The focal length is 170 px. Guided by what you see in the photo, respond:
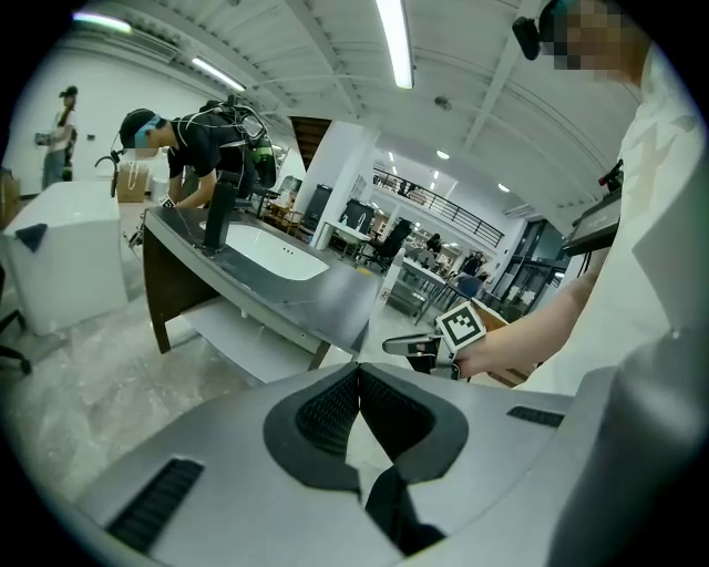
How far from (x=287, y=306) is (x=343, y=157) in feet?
11.314

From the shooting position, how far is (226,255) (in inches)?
13.05

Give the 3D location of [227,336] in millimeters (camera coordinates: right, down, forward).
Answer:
(-634, 266, 696)

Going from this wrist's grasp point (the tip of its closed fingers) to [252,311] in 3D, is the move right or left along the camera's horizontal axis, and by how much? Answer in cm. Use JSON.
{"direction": "left", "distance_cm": 21.8}

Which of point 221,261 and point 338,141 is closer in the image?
point 221,261

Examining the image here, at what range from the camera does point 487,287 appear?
18.989 ft

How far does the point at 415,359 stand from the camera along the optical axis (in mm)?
325

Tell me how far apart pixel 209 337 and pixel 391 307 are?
2.350 m

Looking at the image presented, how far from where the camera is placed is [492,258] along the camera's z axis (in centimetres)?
569.9

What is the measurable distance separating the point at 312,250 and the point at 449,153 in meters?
2.937

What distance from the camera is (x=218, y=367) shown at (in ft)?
2.304

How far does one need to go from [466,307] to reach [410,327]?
2172mm

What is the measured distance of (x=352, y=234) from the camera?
2491 millimetres

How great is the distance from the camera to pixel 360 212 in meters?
2.770

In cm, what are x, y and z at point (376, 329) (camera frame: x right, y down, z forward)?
(23.0, 52.3, 182.3)

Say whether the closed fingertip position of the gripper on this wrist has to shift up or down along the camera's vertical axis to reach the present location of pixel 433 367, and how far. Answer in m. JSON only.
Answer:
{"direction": "down", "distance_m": 0.109}

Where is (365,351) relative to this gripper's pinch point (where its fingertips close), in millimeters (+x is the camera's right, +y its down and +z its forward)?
(76, 555, 1304)

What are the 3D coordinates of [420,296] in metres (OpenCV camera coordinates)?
(1.065, 0.223, 2.646)

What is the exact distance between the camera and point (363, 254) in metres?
3.143

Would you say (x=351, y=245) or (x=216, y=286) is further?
(x=351, y=245)

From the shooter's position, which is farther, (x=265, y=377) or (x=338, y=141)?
(x=338, y=141)

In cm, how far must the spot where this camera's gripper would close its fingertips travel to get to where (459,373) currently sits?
26.3

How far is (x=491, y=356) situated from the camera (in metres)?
0.226

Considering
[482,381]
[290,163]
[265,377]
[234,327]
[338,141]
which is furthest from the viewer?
[290,163]

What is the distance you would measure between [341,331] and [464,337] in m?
0.214

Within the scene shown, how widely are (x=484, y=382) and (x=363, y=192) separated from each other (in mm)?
5402

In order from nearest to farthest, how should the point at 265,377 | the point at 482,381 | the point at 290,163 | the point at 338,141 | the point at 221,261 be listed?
the point at 221,261, the point at 265,377, the point at 482,381, the point at 338,141, the point at 290,163
